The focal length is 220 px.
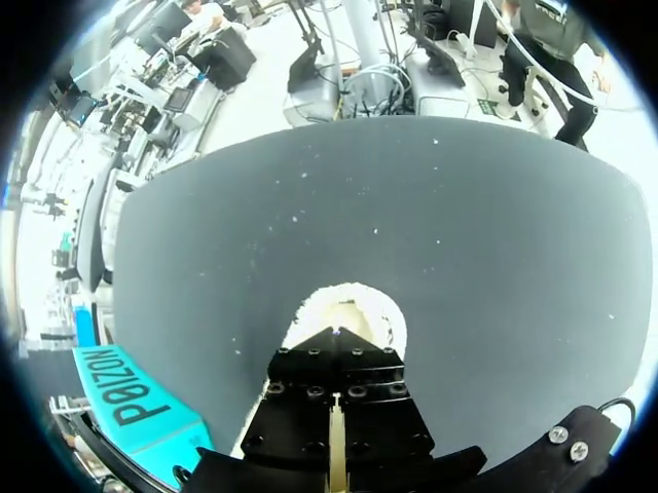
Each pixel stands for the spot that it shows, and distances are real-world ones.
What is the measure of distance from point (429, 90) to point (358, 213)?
82.9 cm

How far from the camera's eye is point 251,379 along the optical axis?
0.183 meters

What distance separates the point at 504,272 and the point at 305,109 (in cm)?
92.6

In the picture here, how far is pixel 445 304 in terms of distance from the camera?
14.7cm

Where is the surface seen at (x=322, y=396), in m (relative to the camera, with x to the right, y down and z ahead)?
(-0.004, 0.051, 0.065)

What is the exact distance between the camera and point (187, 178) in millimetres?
252

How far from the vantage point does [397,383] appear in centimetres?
7.0

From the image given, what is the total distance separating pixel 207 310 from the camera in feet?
0.681

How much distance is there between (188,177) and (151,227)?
119 mm

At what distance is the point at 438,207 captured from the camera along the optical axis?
157 mm

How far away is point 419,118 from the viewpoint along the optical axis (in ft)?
0.556

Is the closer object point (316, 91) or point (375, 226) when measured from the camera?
point (375, 226)

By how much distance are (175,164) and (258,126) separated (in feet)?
2.708

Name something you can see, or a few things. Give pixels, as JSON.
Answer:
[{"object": "shoebox", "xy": [135, 407]}]

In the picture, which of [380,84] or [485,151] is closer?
[485,151]

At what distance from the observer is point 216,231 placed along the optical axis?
8.50 inches

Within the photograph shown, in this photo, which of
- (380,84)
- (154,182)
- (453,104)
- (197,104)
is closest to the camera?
(154,182)

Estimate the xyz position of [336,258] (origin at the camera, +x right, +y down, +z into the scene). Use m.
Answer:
(0.002, 0.005, 0.174)
